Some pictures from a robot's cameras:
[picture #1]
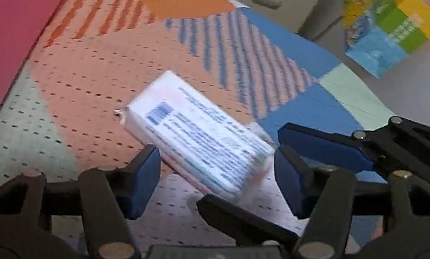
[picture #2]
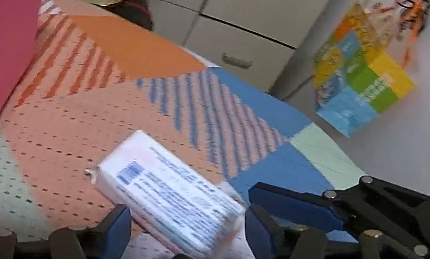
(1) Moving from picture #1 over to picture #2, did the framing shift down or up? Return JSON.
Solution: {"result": "up"}
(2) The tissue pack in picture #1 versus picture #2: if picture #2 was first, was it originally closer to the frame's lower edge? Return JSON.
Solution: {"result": "yes"}
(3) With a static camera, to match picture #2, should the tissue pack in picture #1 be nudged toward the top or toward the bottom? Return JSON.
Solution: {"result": "toward the bottom"}
